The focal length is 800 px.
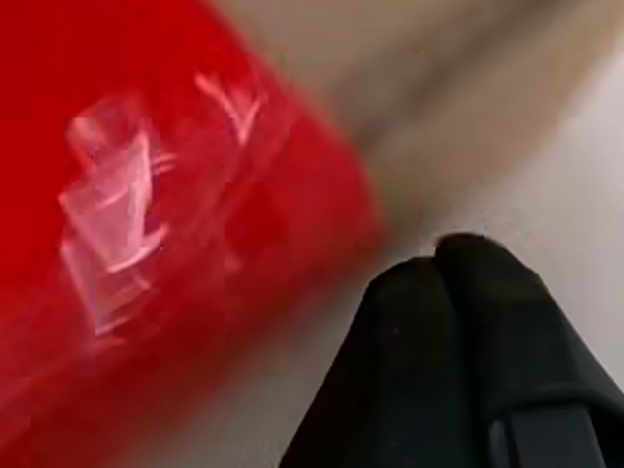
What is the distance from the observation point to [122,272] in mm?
68

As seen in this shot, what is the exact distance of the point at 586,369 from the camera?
0.065 meters

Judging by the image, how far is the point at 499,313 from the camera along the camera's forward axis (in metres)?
0.070

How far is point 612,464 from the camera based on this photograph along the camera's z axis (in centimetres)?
6.0

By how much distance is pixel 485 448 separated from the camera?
6.1 cm

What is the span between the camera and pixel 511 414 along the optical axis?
6.0 centimetres
